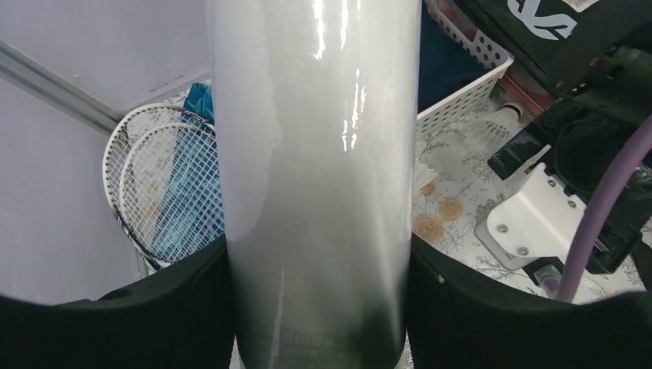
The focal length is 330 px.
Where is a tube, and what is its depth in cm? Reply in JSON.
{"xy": [315, 58], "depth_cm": 7.5}
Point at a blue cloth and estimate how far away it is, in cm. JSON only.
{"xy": [449, 68], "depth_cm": 40.7}
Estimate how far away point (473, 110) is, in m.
0.444
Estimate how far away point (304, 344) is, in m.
0.093
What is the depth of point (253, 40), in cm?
7.7
